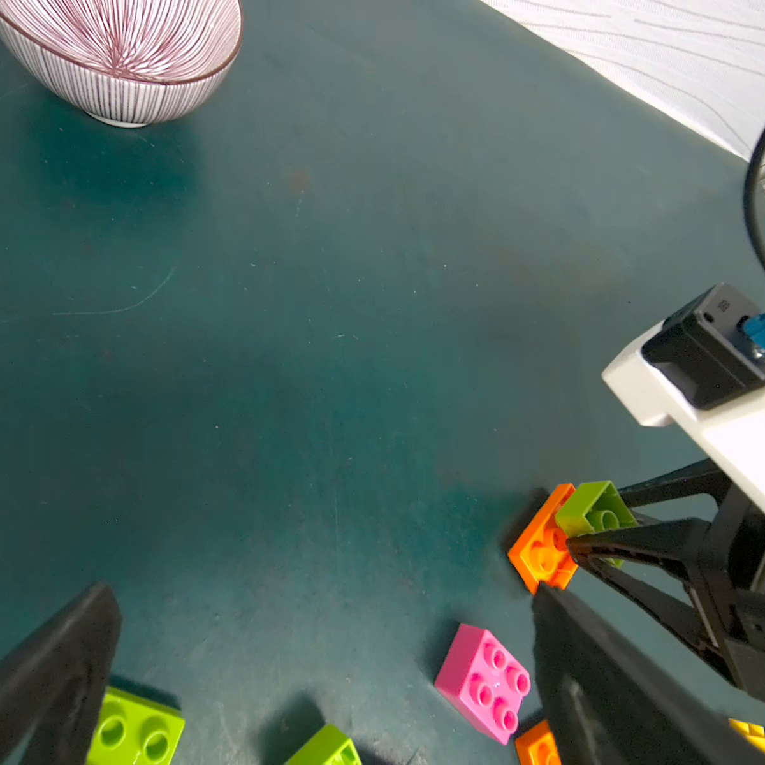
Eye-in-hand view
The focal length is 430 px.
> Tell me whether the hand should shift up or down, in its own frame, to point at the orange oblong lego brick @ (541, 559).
Down
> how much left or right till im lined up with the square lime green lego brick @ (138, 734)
Left by 67 mm
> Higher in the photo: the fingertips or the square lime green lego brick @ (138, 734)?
The fingertips
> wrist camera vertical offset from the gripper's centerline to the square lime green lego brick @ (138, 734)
Down by 85 mm
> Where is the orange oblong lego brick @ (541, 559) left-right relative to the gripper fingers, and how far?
Right by 119 mm
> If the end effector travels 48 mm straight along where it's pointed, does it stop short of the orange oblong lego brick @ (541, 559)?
Yes
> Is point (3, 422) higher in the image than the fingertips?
Yes
